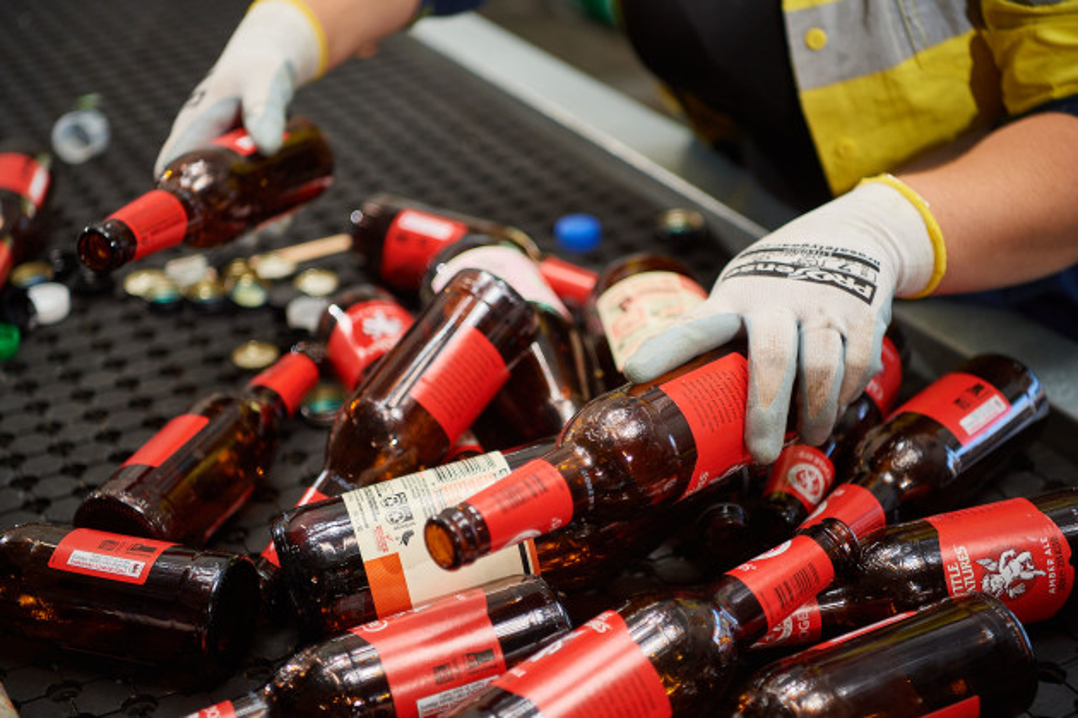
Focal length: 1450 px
> Determine whether the white glove @ [810, 308] is narrower than 20 centimeters. (Y/N)
Y
> Determine whether the brown glass bottle @ [613, 460] is narrower than 3.5 centimeters. (Y/N)
N
> The red bottle label @ [714, 416] is how far from the barcode on label @ [105, 563]? Round it.
30 centimeters
> Find the depth of the white glove @ [810, 308]. Round it.
73 centimeters
